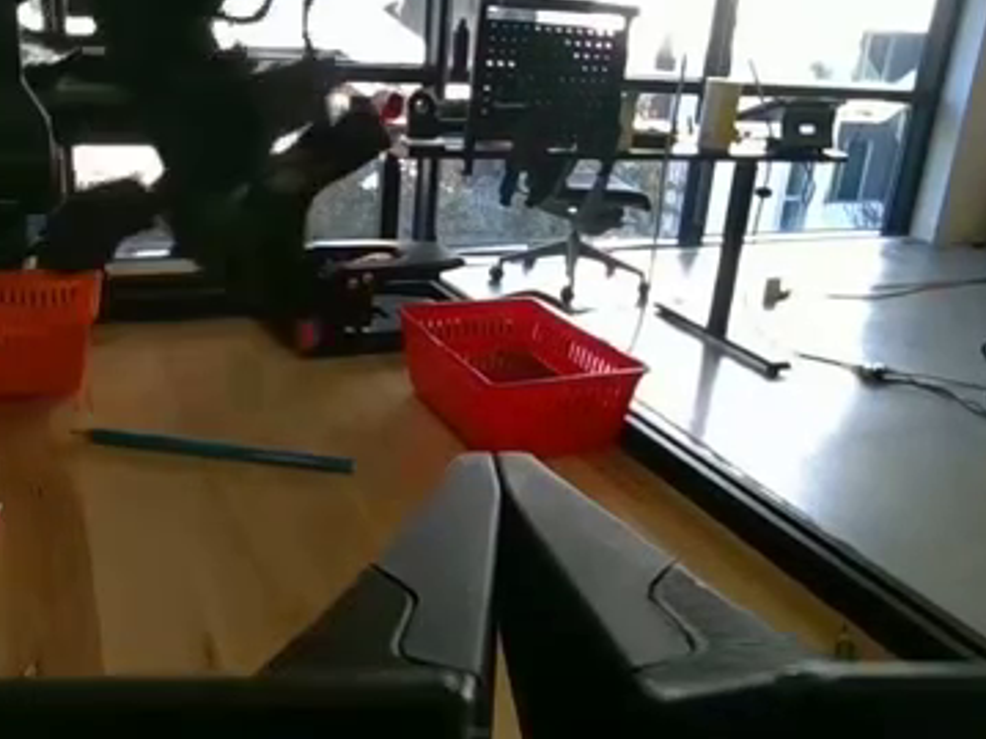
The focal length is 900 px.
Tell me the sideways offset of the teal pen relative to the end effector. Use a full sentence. The lateral shift required before the jaws line up with the teal pen is 6.9 inches to the left.
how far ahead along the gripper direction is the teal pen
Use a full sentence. Looking down the gripper's axis, the fingertips are behind the teal pen by 14.5 inches.
